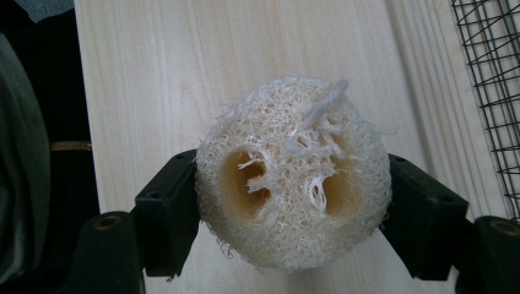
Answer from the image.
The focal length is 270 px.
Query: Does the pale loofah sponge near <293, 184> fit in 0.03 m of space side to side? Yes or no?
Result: No.
